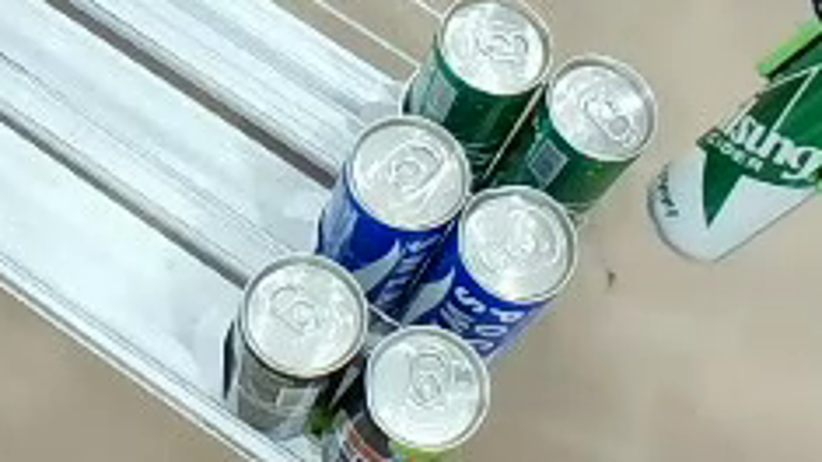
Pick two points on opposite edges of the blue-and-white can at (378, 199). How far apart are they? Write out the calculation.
Real size ≈ 4.8 cm
Edges: (341, 177), (443, 238)
Apparent size = √((443 - 341)² + (238 - 177)²) = 119 px
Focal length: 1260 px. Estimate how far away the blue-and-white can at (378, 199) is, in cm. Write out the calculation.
Distance = focal length · real size / apparent size = 1260 · 4.8 / 119 = 50.8 cm
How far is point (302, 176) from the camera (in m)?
0.653
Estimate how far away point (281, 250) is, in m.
0.636
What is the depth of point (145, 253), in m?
0.625
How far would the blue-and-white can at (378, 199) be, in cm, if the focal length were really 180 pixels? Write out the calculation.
Distance = focal length · real size / apparent size = 180 · 4.8 / 119 = 7.3 cm
